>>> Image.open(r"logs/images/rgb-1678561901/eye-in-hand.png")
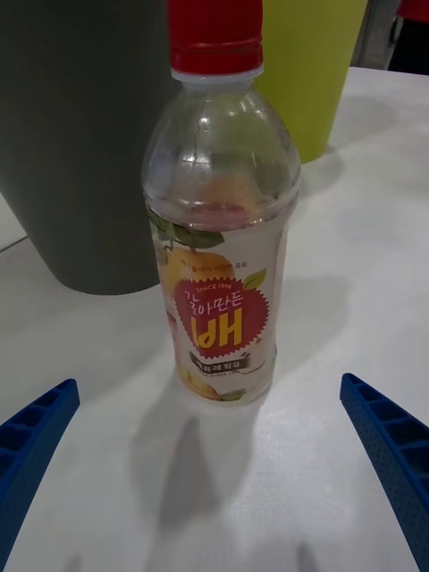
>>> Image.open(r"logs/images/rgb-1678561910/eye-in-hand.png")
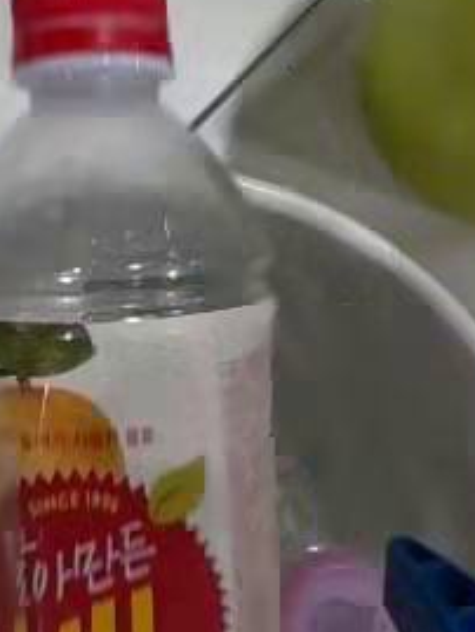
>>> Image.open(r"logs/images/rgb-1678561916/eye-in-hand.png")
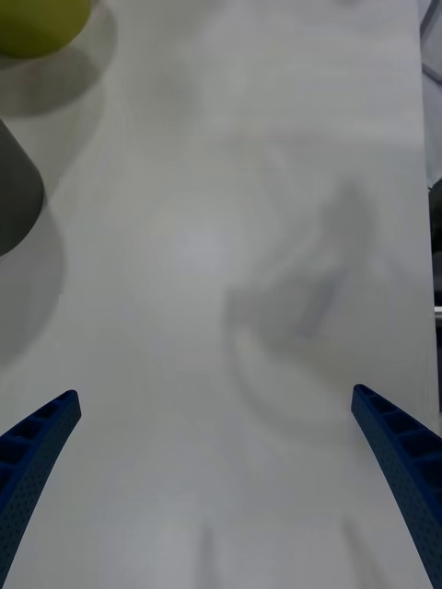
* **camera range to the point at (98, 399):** 35.4 centimeters
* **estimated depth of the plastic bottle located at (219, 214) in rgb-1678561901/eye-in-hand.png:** 12.9 centimeters
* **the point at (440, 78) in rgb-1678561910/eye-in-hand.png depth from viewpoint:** 37.2 centimeters
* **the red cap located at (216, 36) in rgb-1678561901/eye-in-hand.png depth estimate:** 10.5 centimeters
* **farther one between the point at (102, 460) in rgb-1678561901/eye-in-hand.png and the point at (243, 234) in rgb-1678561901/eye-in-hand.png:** the point at (102, 460) in rgb-1678561901/eye-in-hand.png
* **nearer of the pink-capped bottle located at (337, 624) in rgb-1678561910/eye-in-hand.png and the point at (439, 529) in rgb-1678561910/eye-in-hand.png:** the pink-capped bottle located at (337, 624) in rgb-1678561910/eye-in-hand.png
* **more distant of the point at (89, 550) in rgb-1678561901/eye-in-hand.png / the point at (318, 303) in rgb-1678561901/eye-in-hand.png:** the point at (318, 303) in rgb-1678561901/eye-in-hand.png
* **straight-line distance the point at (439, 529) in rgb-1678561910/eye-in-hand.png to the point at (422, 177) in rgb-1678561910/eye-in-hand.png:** 22.2 centimeters
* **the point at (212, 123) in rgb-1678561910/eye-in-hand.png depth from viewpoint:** 46.3 centimeters
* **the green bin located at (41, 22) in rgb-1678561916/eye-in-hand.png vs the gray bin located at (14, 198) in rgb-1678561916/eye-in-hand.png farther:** the green bin
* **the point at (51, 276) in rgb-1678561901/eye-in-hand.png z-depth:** 33.1 centimeters
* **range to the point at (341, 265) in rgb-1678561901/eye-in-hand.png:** 32.4 centimeters
